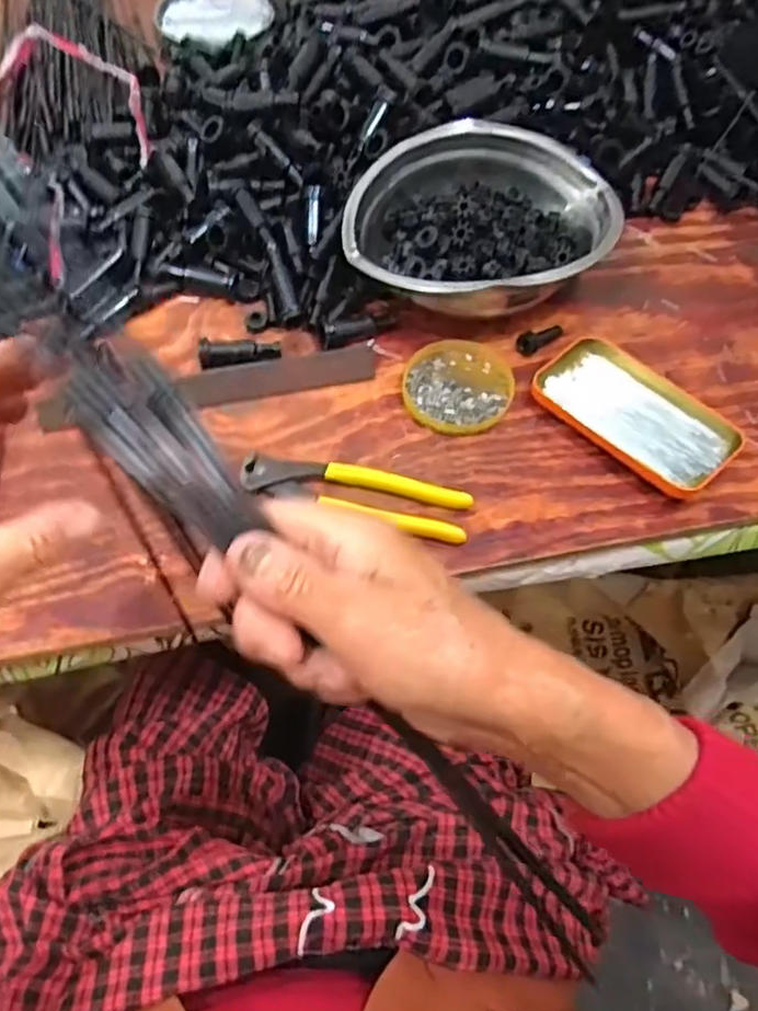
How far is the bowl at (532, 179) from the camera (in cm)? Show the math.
Opposite edges: (342, 218), (624, 218)
Real span parallel to the image plane ≈ 23.1 cm
Span in pixels = 624 − 342 = 282 px
Focal length ≈ 700 px
Depth = focal length × real span ÷ span in pixels = 700 × 23.1 ÷ 282 = 57.3 cm
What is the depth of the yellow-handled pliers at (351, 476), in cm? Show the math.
Opposite edges: (241, 470), (463, 529)
Real span parallel to the image plane ≈ 16.3 cm
Span in pixels = √((463 − 241)² + (529 − 470)²) = 230 px
Depth = focal length × real span ÷ span in pixels = 700 × 16.3 ÷ 230 = 49.6 cm
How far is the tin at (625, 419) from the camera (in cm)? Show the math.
Opposite edges: (551, 360), (717, 476)
Real span parallel to the image plane ≈ 15.0 cm
Span in pixels = √((717 − 551)² + (476 − 360)²) = 203 px
Depth = focal length × real span ÷ span in pixels = 700 × 15.0 ÷ 203 = 51.7 cm
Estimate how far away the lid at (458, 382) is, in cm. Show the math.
Opposite edges: (401, 388), (515, 388)
Real span parallel to the image plane ≈ 8.9 cm
Span in pixels = 515 − 401 = 114 px
Depth = focal length × real span ÷ span in pixels = 700 × 8.9 ÷ 114 = 54.6 cm
